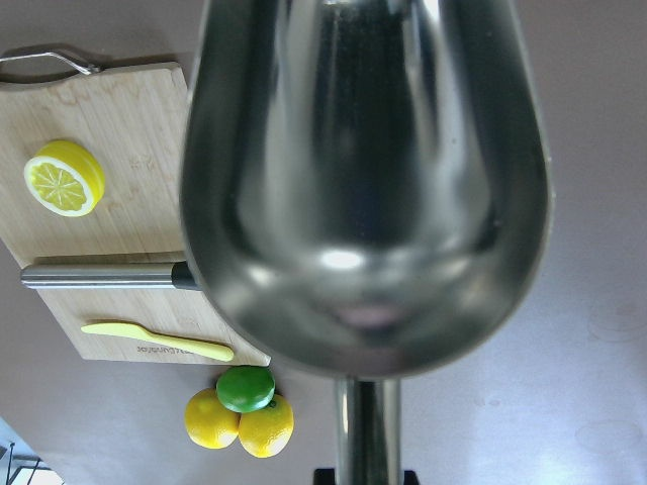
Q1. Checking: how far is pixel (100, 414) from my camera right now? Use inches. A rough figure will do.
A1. The z-distance from the camera to pixel (100, 414) is 27in.

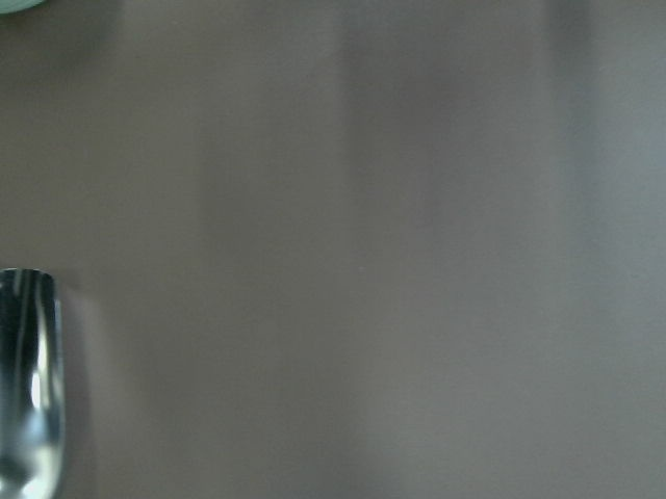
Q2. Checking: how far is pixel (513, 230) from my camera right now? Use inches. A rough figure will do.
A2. The z-distance from the camera to pixel (513, 230) is 11in.

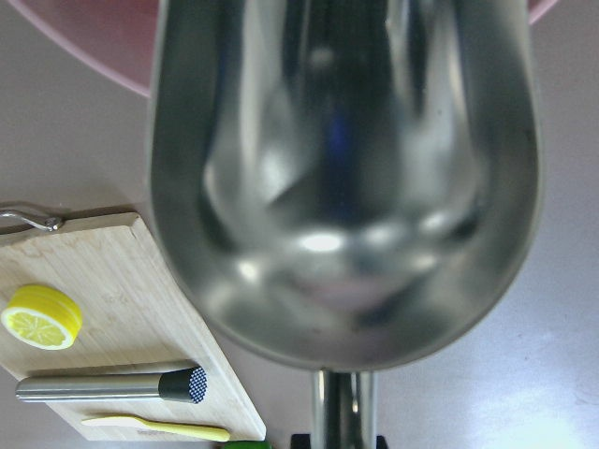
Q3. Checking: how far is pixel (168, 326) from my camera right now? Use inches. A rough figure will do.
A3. The z-distance from the camera to pixel (168, 326) is 15in.

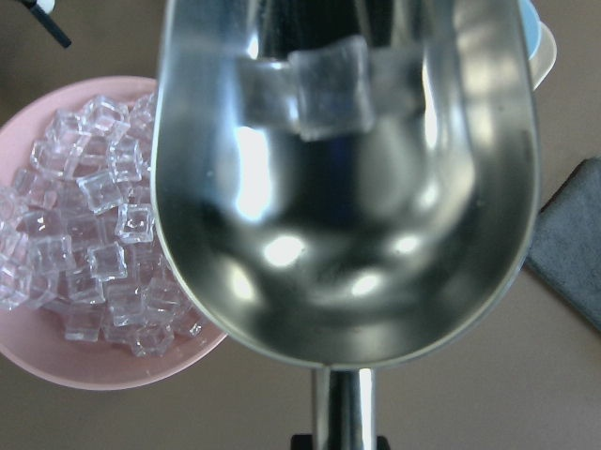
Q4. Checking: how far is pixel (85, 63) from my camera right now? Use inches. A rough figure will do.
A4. The z-distance from the camera to pixel (85, 63) is 16in.

